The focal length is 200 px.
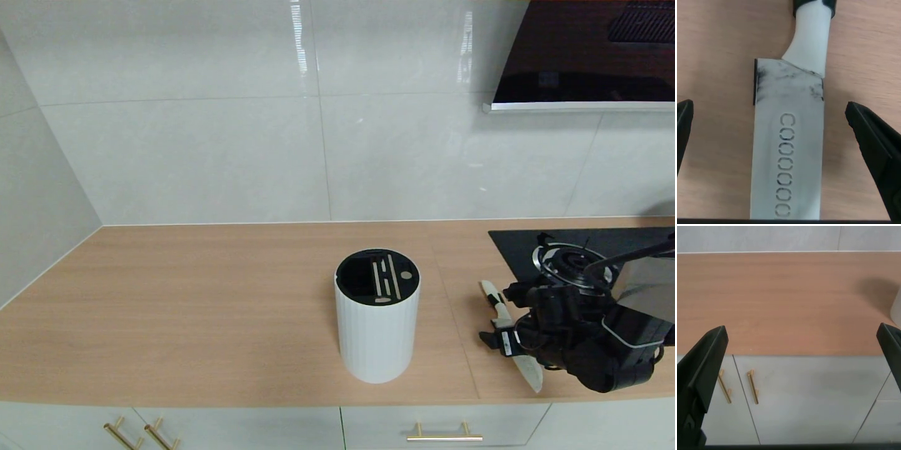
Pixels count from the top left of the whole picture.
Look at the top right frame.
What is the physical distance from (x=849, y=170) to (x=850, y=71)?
0.069m

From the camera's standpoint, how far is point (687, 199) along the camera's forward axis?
12.8 centimetres

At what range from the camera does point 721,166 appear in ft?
0.435

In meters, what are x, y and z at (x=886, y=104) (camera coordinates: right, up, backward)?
(0.068, 0.005, -0.155)

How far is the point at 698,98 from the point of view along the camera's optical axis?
134mm

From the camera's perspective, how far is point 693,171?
0.425 feet

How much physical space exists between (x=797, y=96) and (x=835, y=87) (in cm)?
3.7

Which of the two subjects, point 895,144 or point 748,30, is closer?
point 895,144

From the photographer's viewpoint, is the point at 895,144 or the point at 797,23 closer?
the point at 895,144

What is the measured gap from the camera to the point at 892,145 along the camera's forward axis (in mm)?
95

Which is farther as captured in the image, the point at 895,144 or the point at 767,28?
the point at 767,28

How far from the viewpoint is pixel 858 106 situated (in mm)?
124

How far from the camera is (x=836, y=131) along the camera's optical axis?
14.8 centimetres

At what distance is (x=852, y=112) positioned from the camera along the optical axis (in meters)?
0.128

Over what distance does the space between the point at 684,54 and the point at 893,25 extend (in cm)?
15.3

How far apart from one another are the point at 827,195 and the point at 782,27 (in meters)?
0.123

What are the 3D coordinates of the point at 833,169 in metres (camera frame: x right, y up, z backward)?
(0.030, -0.040, -0.146)
